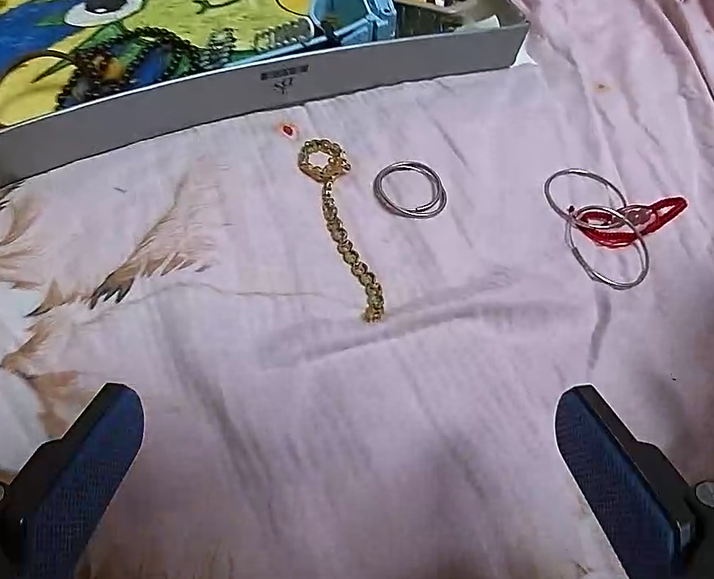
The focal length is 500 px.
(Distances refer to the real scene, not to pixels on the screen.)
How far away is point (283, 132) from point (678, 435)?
0.714 ft

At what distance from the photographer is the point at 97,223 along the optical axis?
179 mm

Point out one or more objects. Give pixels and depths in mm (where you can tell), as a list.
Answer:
- blue watch [351,4]: 238 mm
- grey box [227,91]: 208 mm
- gold chain bracelet [341,235]
- red cord bracelet [652,211]

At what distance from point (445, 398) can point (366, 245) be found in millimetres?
67

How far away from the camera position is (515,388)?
16.6cm

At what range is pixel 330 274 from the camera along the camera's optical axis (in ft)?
0.596

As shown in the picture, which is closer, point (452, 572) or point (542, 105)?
point (452, 572)

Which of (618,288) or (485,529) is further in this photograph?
(618,288)

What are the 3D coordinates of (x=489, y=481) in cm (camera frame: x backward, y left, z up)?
(-14.6, -4.2, -6.1)

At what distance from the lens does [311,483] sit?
0.140 meters

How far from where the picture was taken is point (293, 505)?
136 mm

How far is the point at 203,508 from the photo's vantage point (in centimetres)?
13.1

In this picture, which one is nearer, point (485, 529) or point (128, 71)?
point (485, 529)

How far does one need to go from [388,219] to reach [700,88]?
29.9 centimetres

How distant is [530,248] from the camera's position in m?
0.203

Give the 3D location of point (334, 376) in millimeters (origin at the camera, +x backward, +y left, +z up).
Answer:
(-160, 7, -28)

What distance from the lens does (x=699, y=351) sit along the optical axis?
183mm

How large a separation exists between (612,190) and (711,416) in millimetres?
126
